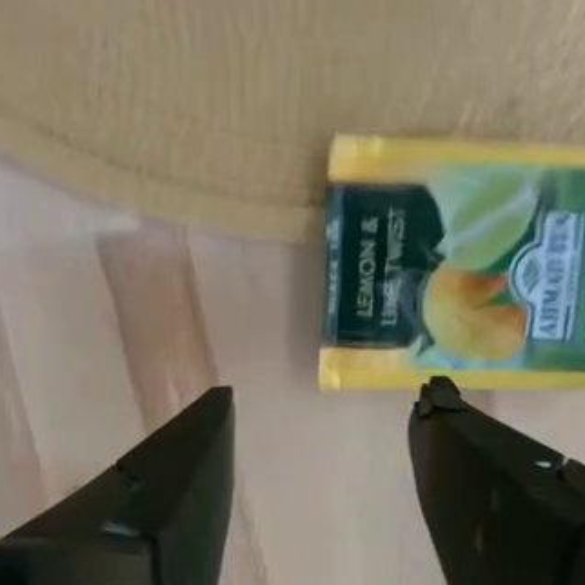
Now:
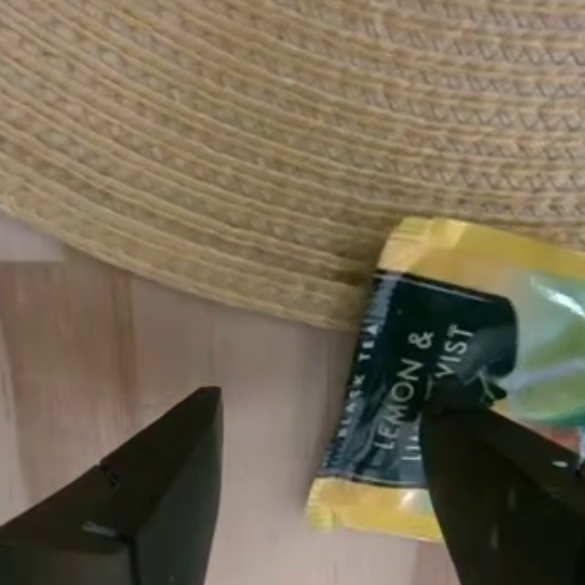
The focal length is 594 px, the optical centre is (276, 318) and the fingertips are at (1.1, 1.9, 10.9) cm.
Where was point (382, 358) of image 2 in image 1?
[347, 246]
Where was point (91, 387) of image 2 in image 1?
[171, 317]
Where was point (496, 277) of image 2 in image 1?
[413, 170]
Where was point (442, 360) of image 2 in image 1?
[390, 237]
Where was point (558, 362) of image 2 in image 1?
[473, 223]
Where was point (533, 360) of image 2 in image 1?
[455, 226]
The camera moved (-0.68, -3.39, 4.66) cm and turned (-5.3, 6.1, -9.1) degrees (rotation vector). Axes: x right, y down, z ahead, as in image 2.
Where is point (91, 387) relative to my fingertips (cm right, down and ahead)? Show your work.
Match in image 1: (171, 317)
Lens distortion: small
Without the rotation = (171, 317) rotated by (5.3, -6.1, 9.1) degrees = (110, 239)
Disparity in y = 239 - 387 = -148 px
Pixels from centre = 239 - 318 = -79 px
Depth = (focal length × move down - pixels from centre × move ahead) / disparity = (594 × (-3.39) - (-79) × 4.66) / (-148) = (-2013.66 - (-368.14)) / (-148) = -1645.52 / (-148) = 11.1 cm
Right of the camera = (x - centre x) × depth / focal length = (91 - 276) × 11.1 / 594 = -3.5 cm
Down from the camera = (y - centre y) × depth / focal length = (387 - 318) × 11.1 / 594 = 1.3 cm
From the fingertips = (right, down, depth) - fingertips = (-3.5, 1.3, 11.1) - (1.1, 1.9, 10.9) = (-4.6, -0.6, 0.2) cm
Between the fingers? maybe
